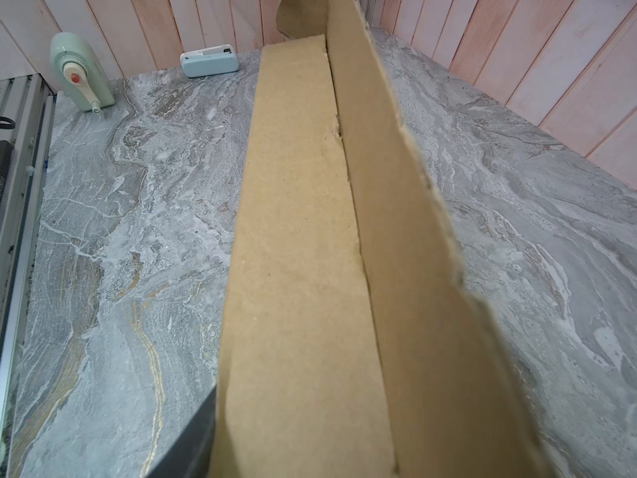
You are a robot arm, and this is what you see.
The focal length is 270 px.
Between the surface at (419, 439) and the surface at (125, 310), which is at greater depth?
the surface at (125, 310)
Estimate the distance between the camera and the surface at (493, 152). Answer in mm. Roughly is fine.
407 mm
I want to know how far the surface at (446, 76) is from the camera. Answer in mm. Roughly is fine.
529 mm
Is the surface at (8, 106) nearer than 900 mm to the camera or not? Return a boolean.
true
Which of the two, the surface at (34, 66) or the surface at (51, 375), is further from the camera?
the surface at (34, 66)
